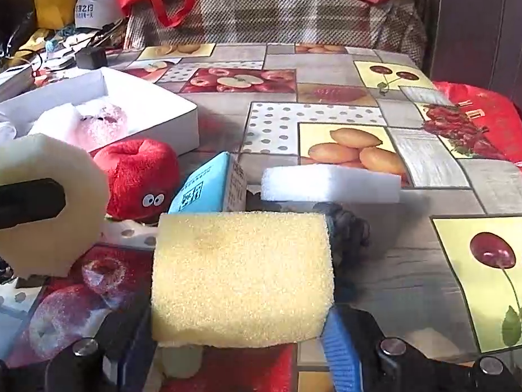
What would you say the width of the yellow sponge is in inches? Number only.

2.2

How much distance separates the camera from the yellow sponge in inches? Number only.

4.0

